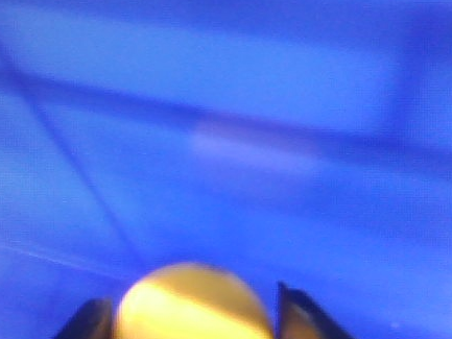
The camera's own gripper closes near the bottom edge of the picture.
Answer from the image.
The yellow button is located 0.008 meters from the end effector's fingertips.
